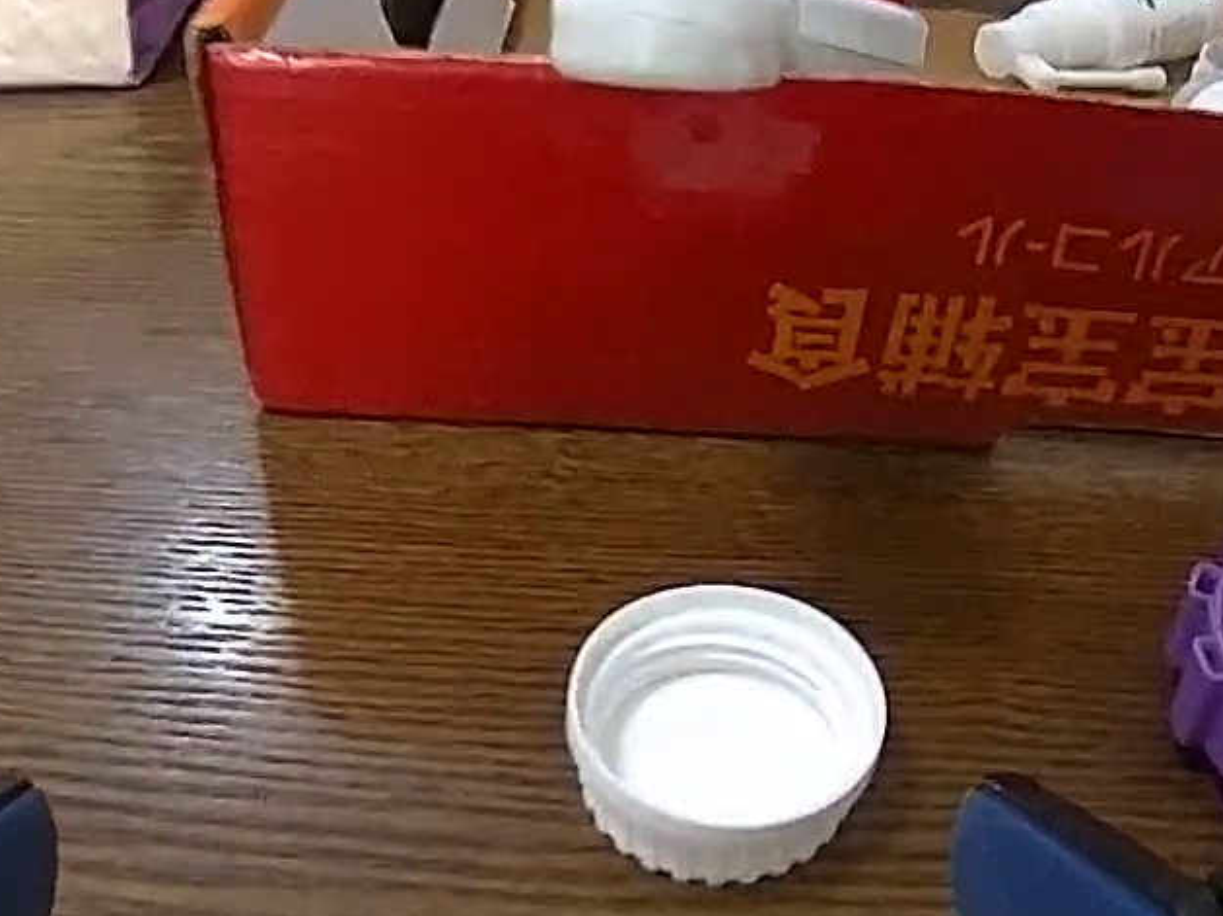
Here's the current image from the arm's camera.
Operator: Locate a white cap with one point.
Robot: (726, 730)
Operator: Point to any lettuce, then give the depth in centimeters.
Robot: I can't find the lettuce in this picture.
